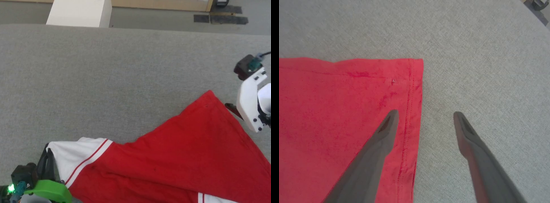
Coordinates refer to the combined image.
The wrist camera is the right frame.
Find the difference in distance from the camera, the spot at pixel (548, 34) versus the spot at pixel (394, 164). 4.1 cm.
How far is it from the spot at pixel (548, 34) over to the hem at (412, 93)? 23.8 cm.
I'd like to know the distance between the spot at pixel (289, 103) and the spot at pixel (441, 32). 19.9 cm.
